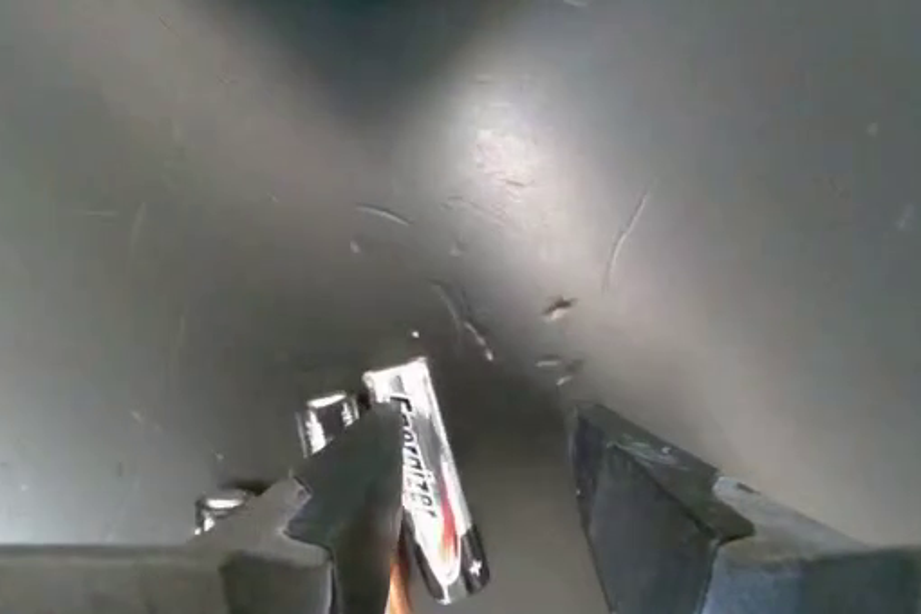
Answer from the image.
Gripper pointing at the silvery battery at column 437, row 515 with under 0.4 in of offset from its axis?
no
